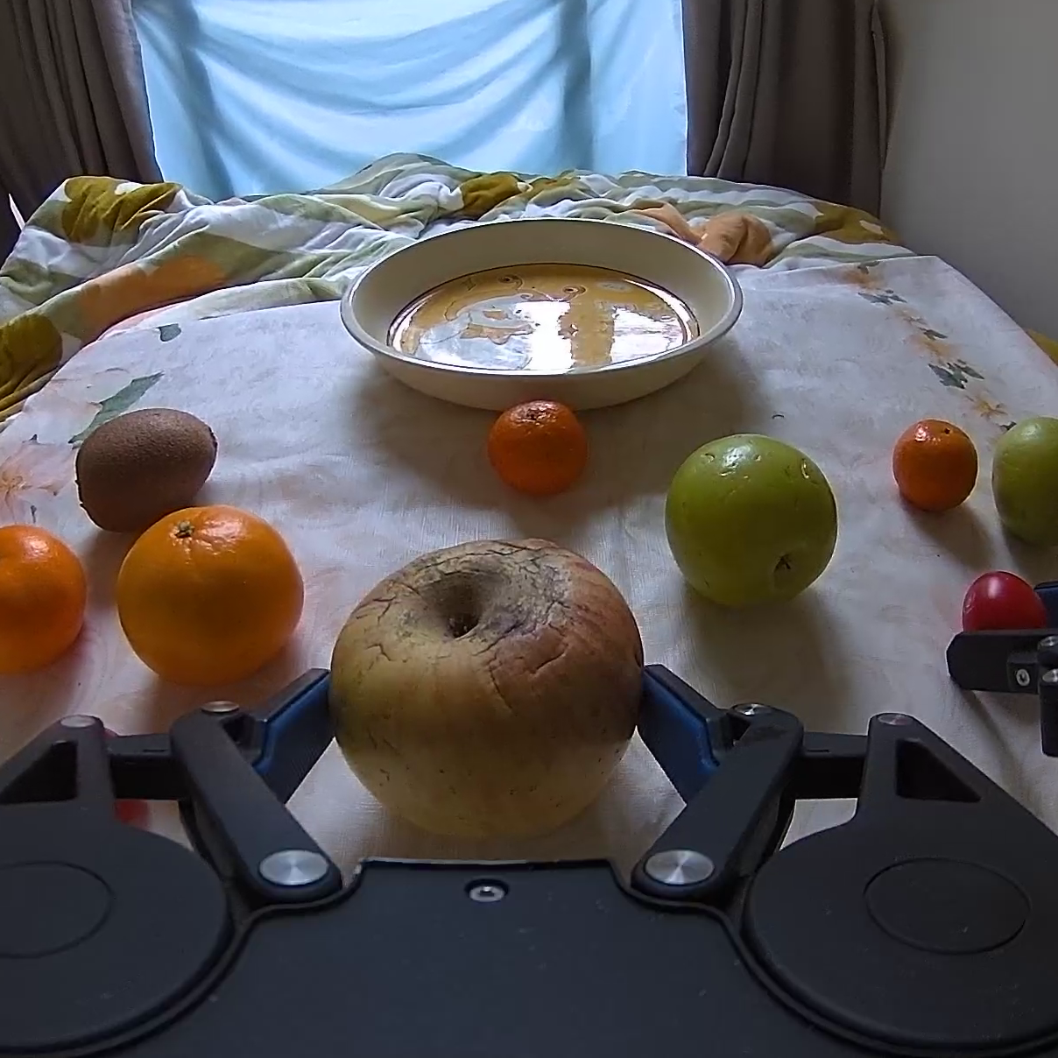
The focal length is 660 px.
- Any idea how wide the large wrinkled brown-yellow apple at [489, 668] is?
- Probably around 0.062 meters.
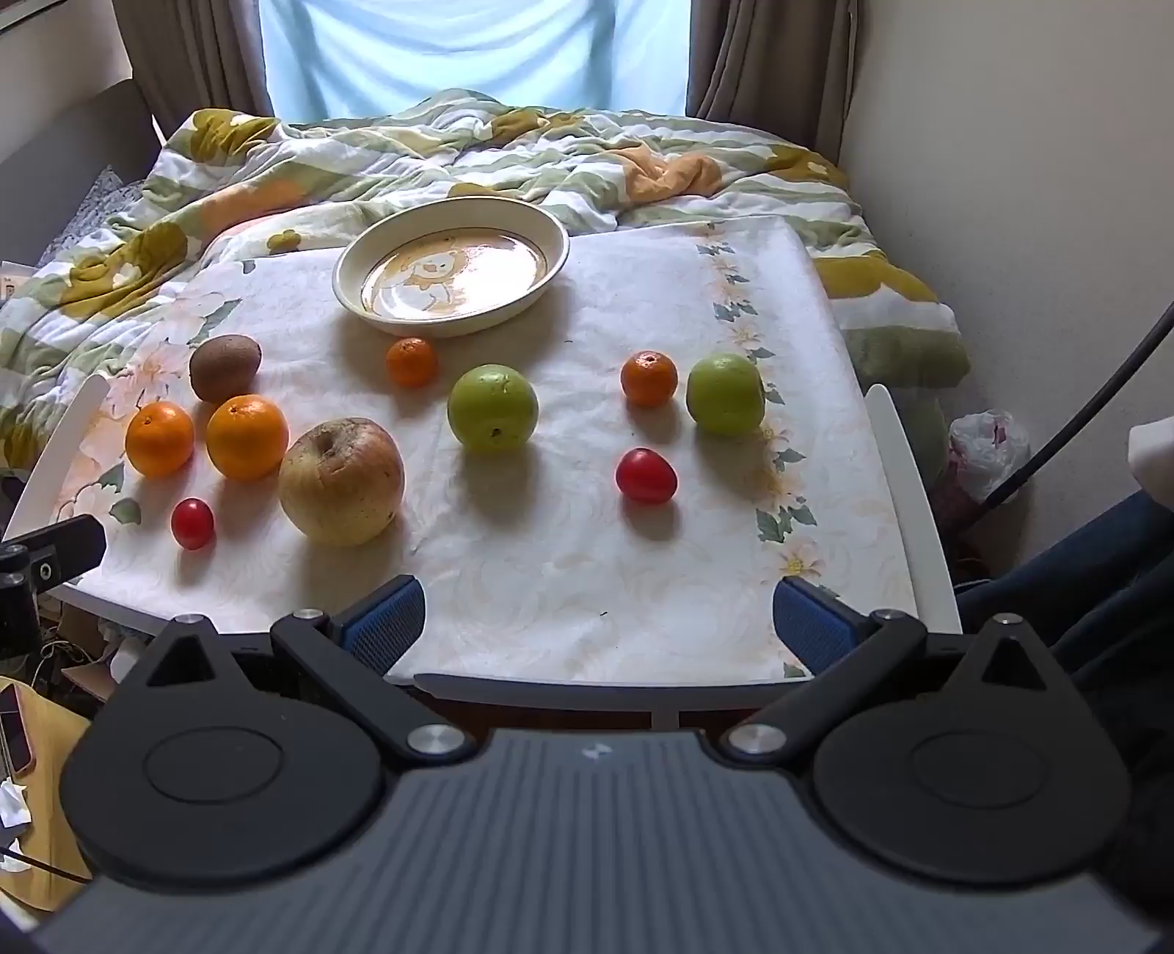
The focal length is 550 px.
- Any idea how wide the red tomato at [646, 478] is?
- Probably around 0.034 meters.
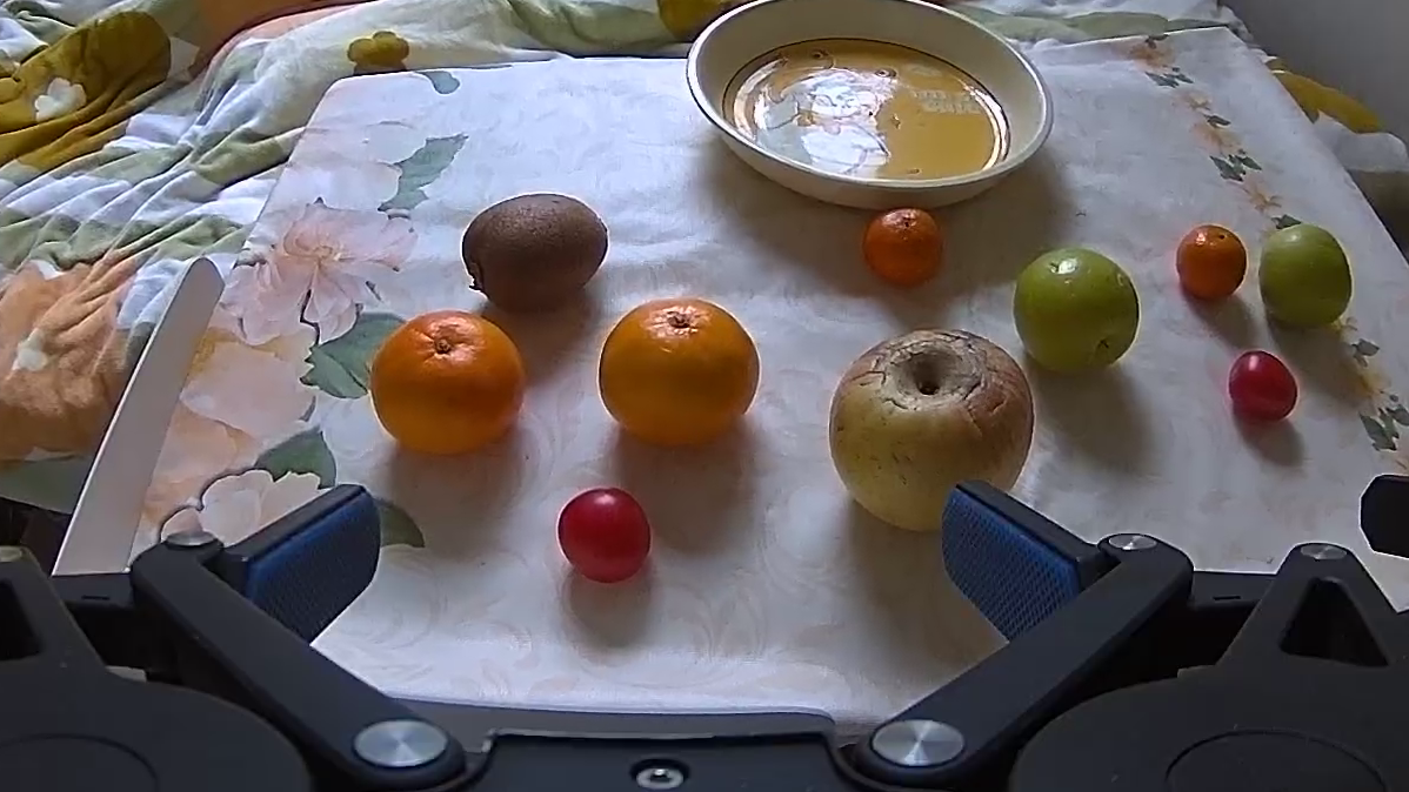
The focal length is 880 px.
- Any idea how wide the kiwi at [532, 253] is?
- Probably around 0.061 meters.
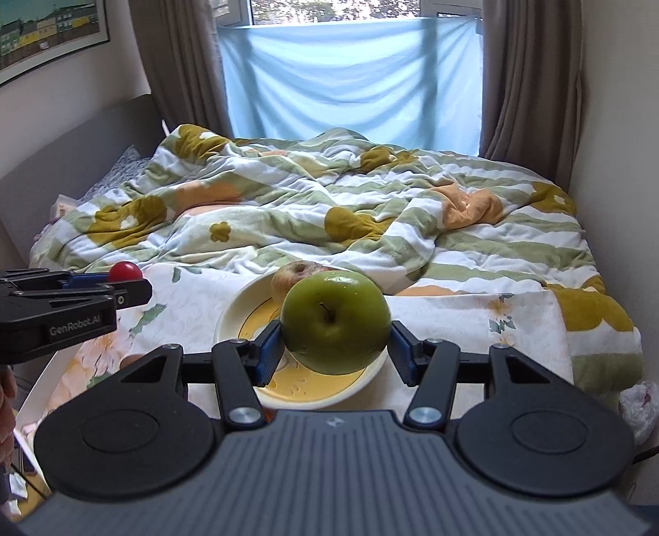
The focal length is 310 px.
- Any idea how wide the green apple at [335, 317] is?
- Probably around 0.043 meters.
